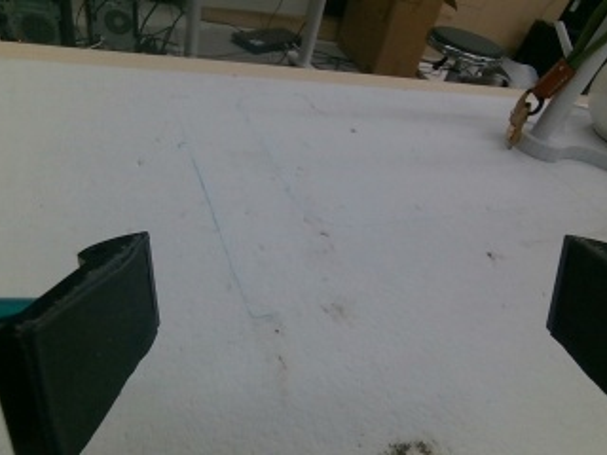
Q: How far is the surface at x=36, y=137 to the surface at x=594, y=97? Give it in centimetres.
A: 54.1
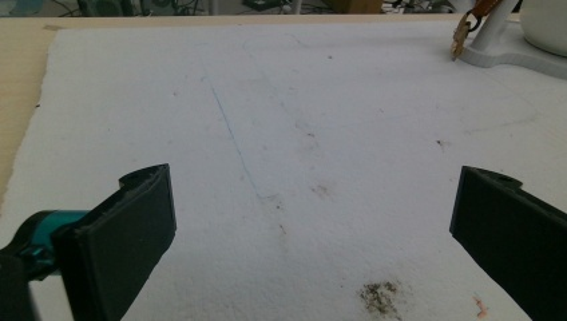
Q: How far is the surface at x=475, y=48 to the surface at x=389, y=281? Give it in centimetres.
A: 36.3
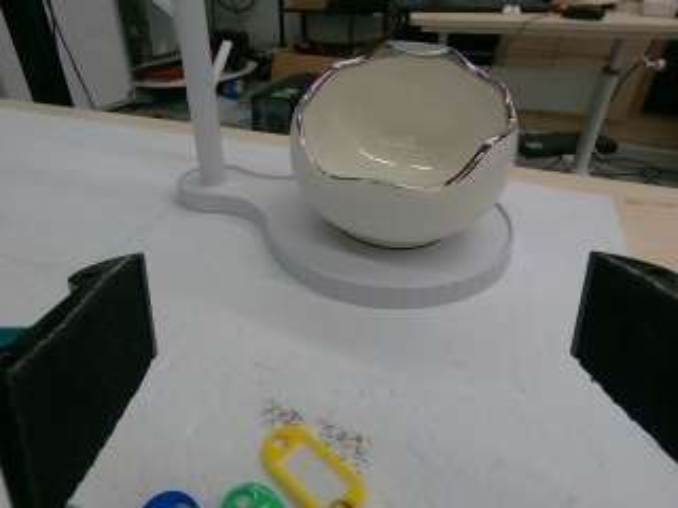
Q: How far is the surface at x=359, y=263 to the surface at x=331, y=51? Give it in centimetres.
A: 272.6
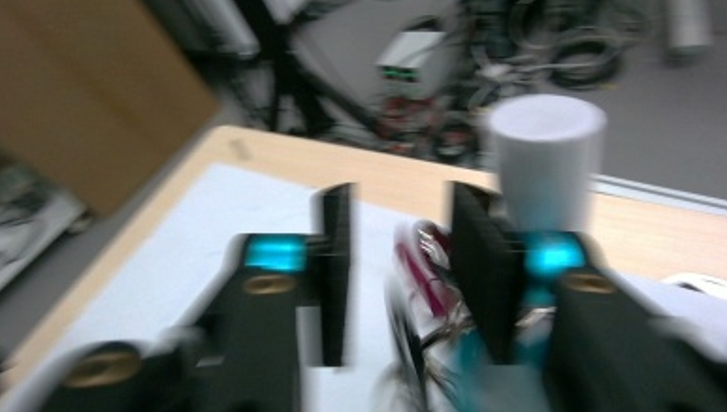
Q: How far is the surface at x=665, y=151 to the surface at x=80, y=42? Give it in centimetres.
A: 196.8
